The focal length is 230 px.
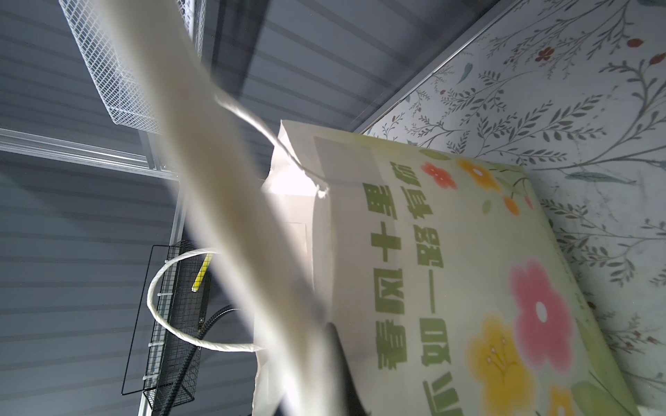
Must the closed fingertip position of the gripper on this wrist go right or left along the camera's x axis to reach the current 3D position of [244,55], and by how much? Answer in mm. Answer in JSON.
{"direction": "left", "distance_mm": 134}

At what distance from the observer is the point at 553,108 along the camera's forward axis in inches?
9.79

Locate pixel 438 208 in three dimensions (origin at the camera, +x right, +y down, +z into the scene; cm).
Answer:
(7.3, 0.3, 14.6)

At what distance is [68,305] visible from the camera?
60.1cm

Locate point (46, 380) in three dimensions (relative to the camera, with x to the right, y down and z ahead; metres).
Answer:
(-0.650, 0.395, 0.551)

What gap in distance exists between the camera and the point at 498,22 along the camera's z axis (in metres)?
0.310

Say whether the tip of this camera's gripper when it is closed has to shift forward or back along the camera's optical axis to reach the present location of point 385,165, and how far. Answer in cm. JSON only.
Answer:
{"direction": "forward", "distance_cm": 5.8}

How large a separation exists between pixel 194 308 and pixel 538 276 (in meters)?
0.712

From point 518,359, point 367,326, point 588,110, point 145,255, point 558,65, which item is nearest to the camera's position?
point 367,326

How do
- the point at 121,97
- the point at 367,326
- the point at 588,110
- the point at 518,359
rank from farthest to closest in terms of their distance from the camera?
the point at 121,97, the point at 588,110, the point at 518,359, the point at 367,326

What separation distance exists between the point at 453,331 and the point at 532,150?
0.819ft

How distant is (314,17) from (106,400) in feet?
3.067

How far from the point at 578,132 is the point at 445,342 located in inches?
10.20

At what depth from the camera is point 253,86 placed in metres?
0.480

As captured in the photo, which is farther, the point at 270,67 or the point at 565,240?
the point at 270,67

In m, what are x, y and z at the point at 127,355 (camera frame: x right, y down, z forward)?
(-0.522, 0.385, 0.629)

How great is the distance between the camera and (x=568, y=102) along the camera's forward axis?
0.786 ft

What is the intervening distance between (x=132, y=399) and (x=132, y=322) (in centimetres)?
17.9

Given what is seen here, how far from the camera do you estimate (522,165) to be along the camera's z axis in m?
0.267

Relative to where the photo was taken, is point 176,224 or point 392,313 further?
point 176,224

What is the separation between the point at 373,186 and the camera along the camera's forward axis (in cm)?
13.4

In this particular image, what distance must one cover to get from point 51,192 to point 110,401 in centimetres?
54.3

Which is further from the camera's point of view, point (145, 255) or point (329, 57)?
point (145, 255)

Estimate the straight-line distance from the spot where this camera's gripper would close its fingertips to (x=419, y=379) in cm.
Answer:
5.1

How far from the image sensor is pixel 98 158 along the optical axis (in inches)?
27.46

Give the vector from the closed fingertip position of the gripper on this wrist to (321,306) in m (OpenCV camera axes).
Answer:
(0.001, -0.011, 0.001)

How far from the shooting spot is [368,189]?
0.131 metres
